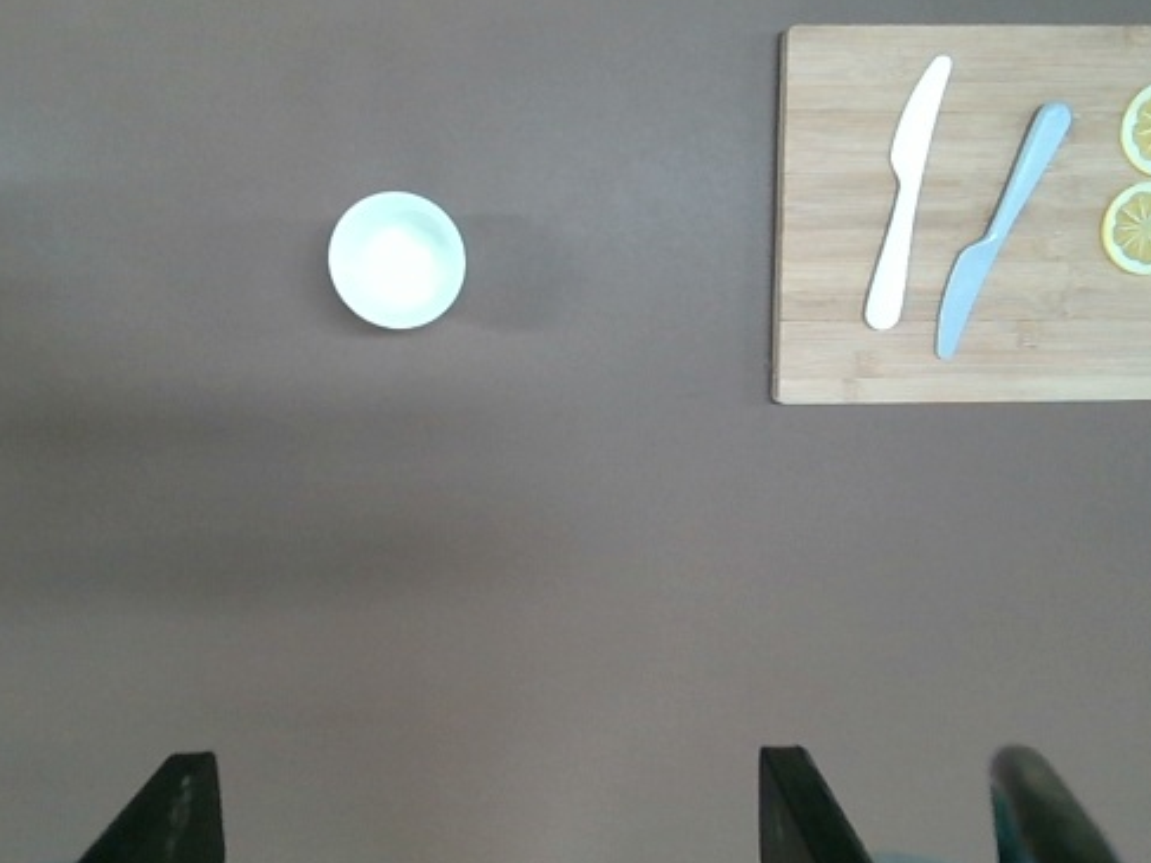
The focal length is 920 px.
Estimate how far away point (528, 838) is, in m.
0.66
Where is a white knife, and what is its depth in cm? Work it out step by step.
Location: (913, 131)
Opposite edges: (876, 326), (931, 62)
Size in the image = sqrt((931 - 876)^2 + (326 - 62)^2) = 270 px
True size ≈ 16.7 cm
Distance = focal length * true size / size in the image = 920 * 16.7 / 270 = 56.9 cm
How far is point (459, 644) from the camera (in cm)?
63.3
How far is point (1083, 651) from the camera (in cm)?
64.4
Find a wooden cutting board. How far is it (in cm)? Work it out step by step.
Location: (1067, 329)
Opposite edges: (1036, 27), (1036, 398)
Size in the image = 398 - 27 = 371 px
True size ≈ 23.7 cm
Distance = focal length * true size / size in the image = 920 * 23.7 / 371 = 58.8 cm
